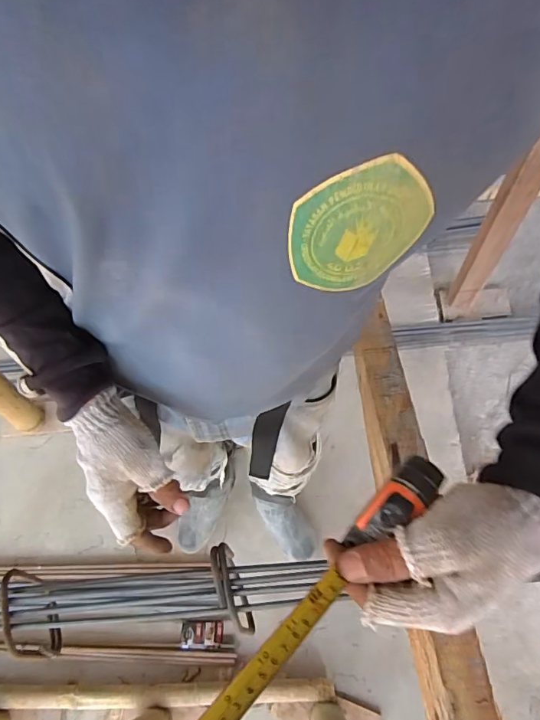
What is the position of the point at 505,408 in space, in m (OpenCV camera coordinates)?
(0.706, 0.176, 1.543)

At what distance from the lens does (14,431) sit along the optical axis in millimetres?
1406

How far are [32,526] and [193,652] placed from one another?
567 mm

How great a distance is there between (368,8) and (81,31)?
8.9 cm

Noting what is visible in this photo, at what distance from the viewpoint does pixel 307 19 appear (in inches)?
6.69

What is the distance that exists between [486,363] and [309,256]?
150.7 cm

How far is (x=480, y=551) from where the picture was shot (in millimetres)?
251

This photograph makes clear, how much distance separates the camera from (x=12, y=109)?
0.622ft

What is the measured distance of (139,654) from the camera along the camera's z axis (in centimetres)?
113.2

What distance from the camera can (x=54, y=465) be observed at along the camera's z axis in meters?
1.363

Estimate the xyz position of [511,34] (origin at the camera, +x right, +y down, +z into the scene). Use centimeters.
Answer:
(7.7, -10.2, 19.0)

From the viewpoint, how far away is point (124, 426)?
1.340 ft

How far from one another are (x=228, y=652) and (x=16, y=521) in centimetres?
69.9

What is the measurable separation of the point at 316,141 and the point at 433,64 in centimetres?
4.4

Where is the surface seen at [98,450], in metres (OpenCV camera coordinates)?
(-0.151, 0.084, 0.402)

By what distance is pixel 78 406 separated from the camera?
40.4cm

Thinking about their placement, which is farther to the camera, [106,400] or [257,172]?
[106,400]

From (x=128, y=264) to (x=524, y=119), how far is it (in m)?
0.198

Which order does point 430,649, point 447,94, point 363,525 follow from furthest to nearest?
point 430,649 → point 363,525 → point 447,94

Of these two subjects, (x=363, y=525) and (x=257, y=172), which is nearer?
(x=257, y=172)

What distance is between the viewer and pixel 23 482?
4.374ft

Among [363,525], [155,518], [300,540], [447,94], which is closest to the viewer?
[447,94]

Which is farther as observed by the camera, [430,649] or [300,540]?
[300,540]
